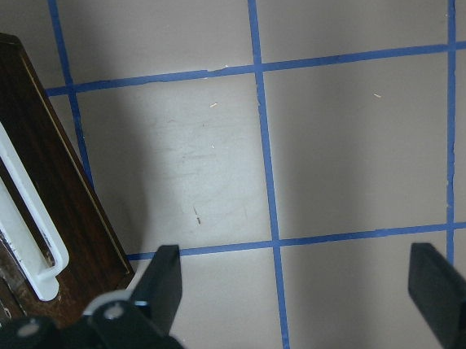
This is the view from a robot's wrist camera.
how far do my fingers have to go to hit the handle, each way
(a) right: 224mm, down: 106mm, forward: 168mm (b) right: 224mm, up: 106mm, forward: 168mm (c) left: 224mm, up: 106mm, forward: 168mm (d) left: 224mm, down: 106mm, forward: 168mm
(d)
